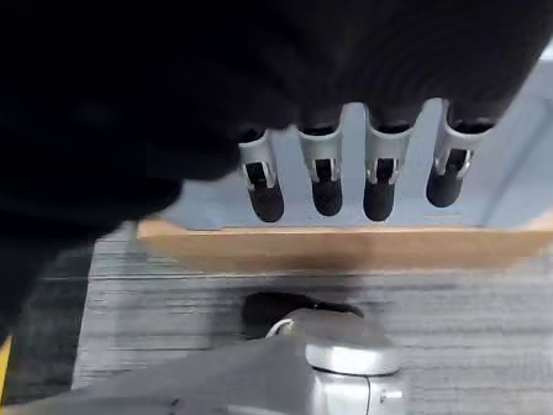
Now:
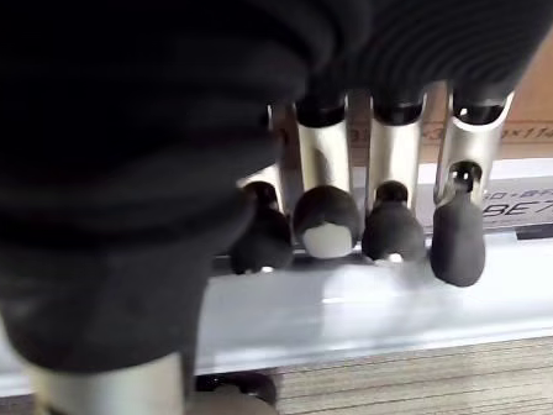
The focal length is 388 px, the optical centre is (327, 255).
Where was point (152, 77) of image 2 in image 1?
on the gripper
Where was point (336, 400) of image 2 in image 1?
[413, 339]
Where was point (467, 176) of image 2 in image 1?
moved
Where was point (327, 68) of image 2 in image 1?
on the gripper
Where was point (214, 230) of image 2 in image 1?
on the gripper
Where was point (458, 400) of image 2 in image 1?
[536, 353]
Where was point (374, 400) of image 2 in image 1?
[451, 344]
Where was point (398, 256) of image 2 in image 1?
moved
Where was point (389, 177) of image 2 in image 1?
moved
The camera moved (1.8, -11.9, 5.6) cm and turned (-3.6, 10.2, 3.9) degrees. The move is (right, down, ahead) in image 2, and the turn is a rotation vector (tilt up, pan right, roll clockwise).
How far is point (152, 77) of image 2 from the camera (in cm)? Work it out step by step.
Same point in image 1: it moves with the camera, so can't triangulate
Depth by eye ≈ 4.6 cm
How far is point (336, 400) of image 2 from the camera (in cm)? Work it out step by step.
Same point in image 1: (413, 339)
Lens distortion: small
With the camera's turn undone = (413, 339) rotated by (3.6, -10.2, -3.9) degrees = (347, 309)
Disparity in y = 309 − 400 = -91 px
Pixels from centre = 309 − 255 = 54 px
Depth = (focal length × move down − pixels from centre × move ahead) ÷ disparity = (388 × (-11.9) − 54 × 5.6) ÷ (-91) = (-4617.2 − 302.4) ÷ (-91) = -4919.6 ÷ (-91) = 54.1 cm
